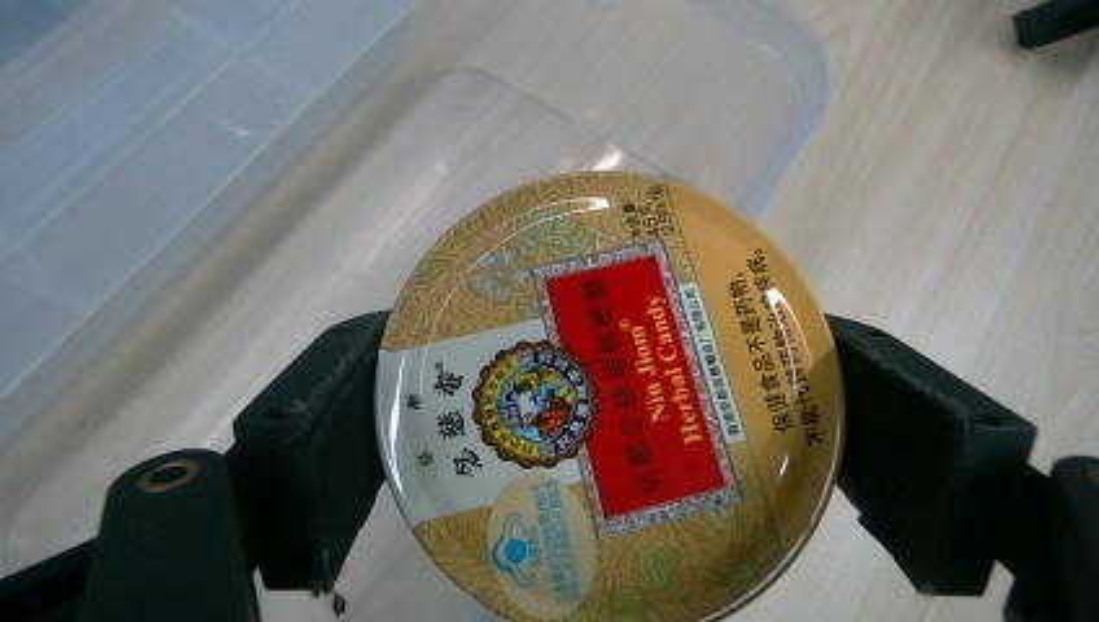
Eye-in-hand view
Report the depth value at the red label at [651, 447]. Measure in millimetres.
approx. 78 millimetres
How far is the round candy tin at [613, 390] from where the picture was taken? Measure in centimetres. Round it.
approx. 8 centimetres
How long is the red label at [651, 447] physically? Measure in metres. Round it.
approx. 0.03 metres
